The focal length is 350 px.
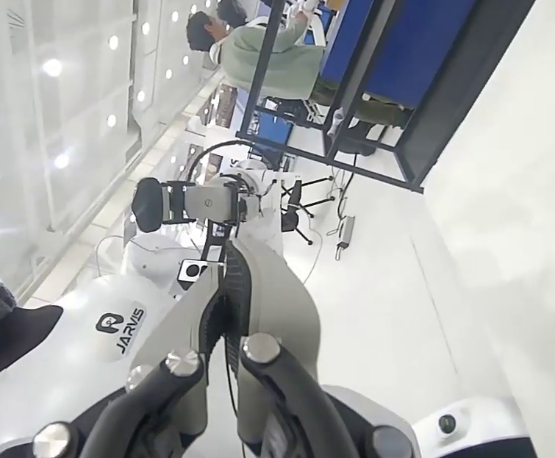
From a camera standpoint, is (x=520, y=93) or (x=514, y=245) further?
(x=520, y=93)

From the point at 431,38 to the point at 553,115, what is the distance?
3.755 feet

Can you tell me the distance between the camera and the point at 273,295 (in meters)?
0.10

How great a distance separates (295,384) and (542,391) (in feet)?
1.44

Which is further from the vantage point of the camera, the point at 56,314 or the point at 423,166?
the point at 423,166

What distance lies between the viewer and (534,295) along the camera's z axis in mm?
447

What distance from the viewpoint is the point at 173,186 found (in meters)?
0.40

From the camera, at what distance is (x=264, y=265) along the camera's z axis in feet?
0.36

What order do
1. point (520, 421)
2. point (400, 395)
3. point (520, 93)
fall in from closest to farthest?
point (520, 93) → point (520, 421) → point (400, 395)

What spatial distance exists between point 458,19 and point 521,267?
130.8 centimetres

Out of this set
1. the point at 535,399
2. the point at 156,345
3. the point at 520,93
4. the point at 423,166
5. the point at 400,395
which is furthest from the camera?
the point at 400,395

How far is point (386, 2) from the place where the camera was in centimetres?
129.4

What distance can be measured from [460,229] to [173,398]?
633mm

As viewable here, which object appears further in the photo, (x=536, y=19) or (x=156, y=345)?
(x=536, y=19)

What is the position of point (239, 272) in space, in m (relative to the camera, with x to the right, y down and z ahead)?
(-0.011, 0.013, 0.112)

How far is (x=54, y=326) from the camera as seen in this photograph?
0.41 m

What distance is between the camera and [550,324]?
16.23 inches

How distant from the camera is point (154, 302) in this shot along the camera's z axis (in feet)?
1.55

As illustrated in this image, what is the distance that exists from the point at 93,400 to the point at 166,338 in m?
0.34

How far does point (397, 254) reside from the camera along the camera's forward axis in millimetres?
2270

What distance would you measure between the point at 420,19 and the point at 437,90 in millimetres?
273

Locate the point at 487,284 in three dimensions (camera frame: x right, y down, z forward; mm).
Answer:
(287, 76, 525)

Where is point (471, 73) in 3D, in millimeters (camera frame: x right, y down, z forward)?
(607, -488, 1236)
